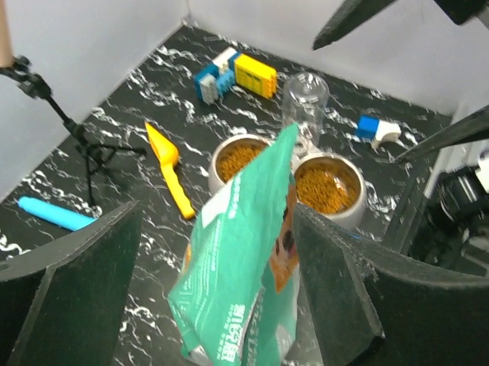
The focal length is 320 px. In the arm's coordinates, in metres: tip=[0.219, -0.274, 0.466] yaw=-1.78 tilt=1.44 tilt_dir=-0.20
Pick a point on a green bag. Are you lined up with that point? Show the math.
Green bag: at (232, 296)
Where the gripper would land if lowered vertically: (231, 283)
Error right in the image ≈ 0.001 m
Error up in the image ≈ -0.010 m
Image right, in the arm's axes = (cos(yaw), sin(yaw)) = (cos(-1.78), sin(-1.78)) = (-0.208, -0.978)
Image up, in the arm's axes = (-sin(yaw), cos(yaw)) = (0.978, -0.208)
Move = error right × image right + error up × image up = 0.001 × (-0.208, -0.978) + (-0.010) × (0.978, -0.208) = (-0.010, 0.001) m
Target = tip + move = (0.219, -0.274) + (-0.010, 0.001) = (0.209, -0.273) m
Distance to move = √((-0.010)² + 0.001²) = 0.010 m
Lined up (within 0.02 m)? 0.010 < 0.02, so yes
